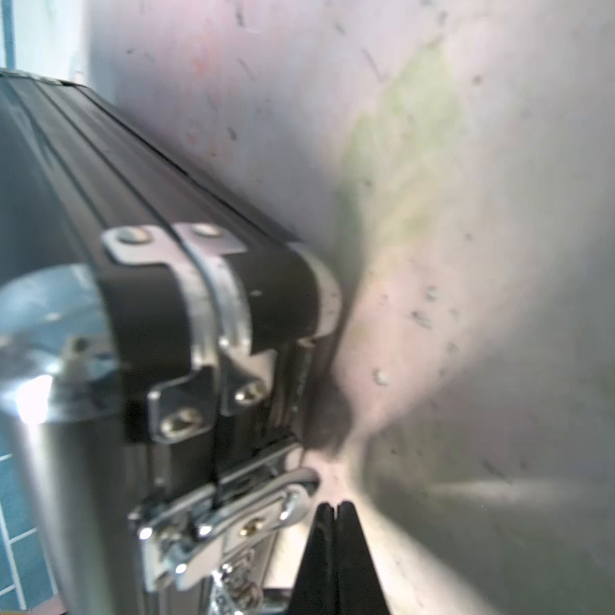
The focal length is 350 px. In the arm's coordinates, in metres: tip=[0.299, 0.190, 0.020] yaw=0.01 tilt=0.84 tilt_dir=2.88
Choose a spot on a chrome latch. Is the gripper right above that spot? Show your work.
Chrome latch: at (237, 521)
Spot straight below the gripper: (360, 496)
Offset right in the image: about -0.006 m
Offset up in the image: about 0.011 m (measured parallel to the ground, though from here the point appears below the landing spot)
Image right, in the arm's axes = (cos(yaw), sin(yaw)) = (cos(0.01), sin(0.01)) = (1.000, 0.010)
Image up, in the arm's axes = (-sin(yaw), cos(yaw)) = (-0.010, 1.000)
Move = offset right * image right + offset up * image up = -0.006 * (1.000, 0.010) + 0.011 * (-0.010, 1.000) = (-0.006, 0.011) m
Target = tip + move = (0.299, 0.190) + (-0.006, 0.011) = (0.293, 0.201) m
Length of the move = sqrt((-0.006)^2 + 0.011^2) = 0.013 m
Lined up (within 0.02 m)? 0.013 < 0.02, so yes
